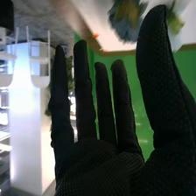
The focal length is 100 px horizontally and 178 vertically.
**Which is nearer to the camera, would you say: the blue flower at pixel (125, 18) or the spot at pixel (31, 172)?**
The blue flower at pixel (125, 18)

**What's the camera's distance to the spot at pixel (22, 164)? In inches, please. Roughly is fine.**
106 inches

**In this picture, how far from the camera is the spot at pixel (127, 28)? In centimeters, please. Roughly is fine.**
11 centimeters

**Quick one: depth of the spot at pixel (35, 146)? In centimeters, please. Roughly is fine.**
263 centimeters

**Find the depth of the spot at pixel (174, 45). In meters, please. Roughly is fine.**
0.13 meters

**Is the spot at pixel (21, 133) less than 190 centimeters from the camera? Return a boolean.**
False

